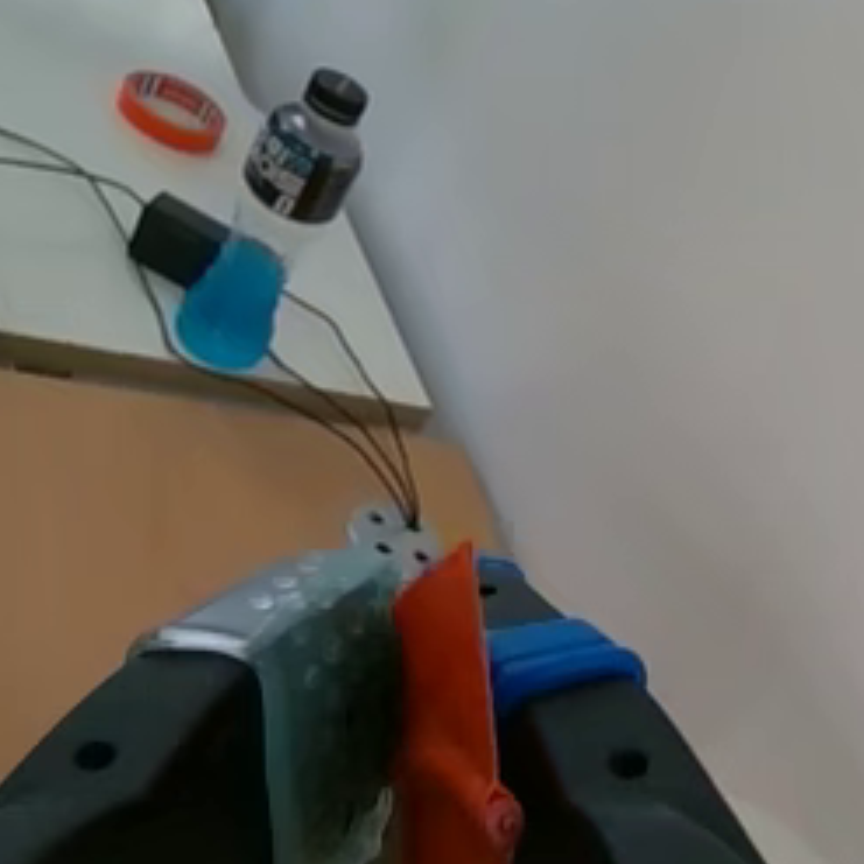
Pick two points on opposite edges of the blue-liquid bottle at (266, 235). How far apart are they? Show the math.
Physical span ≈ 22.0 cm
Opposite edges: (203, 363), (346, 78)
Span in pixels = √((346 - 203)² + (363 - 78)²) = 319 px
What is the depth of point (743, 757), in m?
0.817
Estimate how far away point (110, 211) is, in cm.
100.9
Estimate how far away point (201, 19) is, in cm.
129.1
